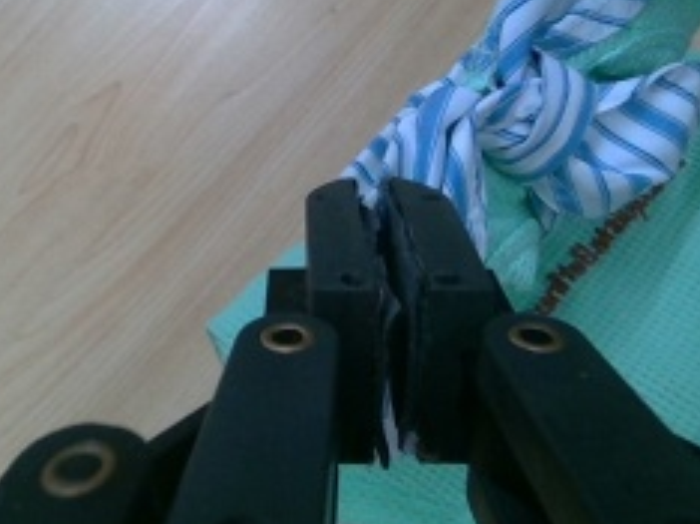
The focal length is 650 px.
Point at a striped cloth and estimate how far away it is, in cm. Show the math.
Position in the image: (584, 139)
Edge pixels: (495, 13), (681, 154)
Size in the image = √((681 - 495)² + (154 - 13)²) = 233 px
True size ≈ 4.9 cm
Depth = focal length · true size / size in the image = 650 · 4.9 / 233 = 13.7 cm
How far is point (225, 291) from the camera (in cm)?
21.7
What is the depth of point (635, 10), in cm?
13.7
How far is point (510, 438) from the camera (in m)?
0.064
